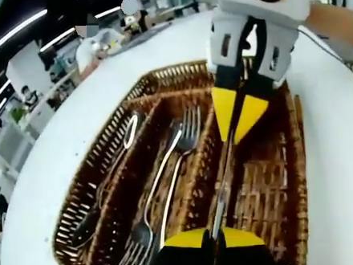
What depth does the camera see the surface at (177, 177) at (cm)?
Its depth is about 18.6cm.
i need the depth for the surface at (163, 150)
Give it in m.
The camera is 0.225m from the surface at (163, 150).
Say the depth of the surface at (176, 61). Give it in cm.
Estimated at 46.1cm.
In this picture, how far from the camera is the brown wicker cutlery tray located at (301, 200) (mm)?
It's about 82mm away.
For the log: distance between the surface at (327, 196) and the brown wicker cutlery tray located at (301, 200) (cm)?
I'd say 7.4cm.
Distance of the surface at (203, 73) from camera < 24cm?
no
